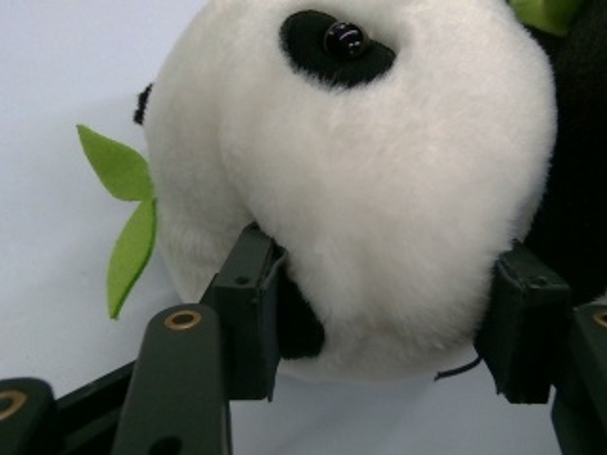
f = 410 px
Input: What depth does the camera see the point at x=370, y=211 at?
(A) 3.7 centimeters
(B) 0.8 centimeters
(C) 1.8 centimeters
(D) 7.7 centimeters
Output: D
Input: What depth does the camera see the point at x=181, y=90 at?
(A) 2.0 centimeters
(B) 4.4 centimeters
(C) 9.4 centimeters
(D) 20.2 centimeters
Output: C
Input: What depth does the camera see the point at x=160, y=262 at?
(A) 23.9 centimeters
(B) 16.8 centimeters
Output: B
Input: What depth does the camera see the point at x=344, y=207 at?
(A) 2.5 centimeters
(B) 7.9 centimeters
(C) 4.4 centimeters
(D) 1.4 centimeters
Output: B
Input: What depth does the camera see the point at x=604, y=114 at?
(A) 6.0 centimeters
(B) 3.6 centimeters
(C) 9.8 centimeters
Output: C
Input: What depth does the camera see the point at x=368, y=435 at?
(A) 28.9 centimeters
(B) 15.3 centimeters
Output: B
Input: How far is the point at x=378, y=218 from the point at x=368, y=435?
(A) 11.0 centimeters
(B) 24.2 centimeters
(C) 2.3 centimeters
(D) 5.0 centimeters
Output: A
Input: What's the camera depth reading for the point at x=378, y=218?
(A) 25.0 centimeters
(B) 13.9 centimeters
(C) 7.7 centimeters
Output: C
